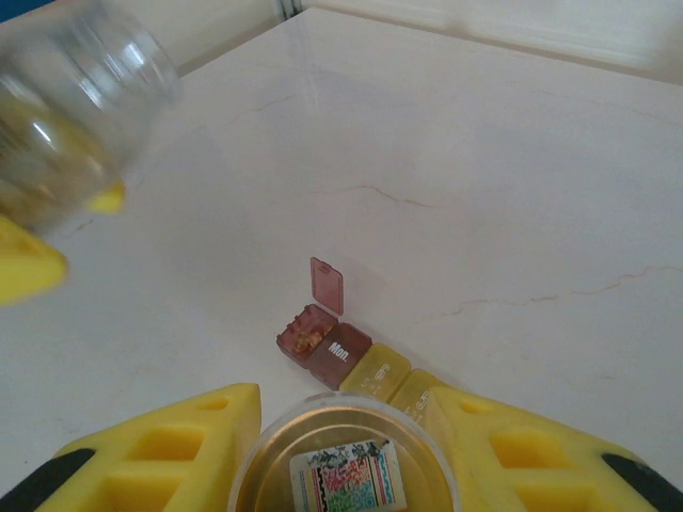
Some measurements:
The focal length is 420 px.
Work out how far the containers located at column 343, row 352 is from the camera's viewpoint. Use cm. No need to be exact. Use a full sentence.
The distance between the camera and the containers located at column 343, row 352 comes out to 26 centimetres.
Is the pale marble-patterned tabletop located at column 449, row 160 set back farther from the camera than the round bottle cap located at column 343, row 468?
yes
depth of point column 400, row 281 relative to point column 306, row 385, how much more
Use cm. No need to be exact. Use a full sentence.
Subtracting the depth of point column 306, row 385 from that of point column 400, row 281 gives 4 centimetres.
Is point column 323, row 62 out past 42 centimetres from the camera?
yes
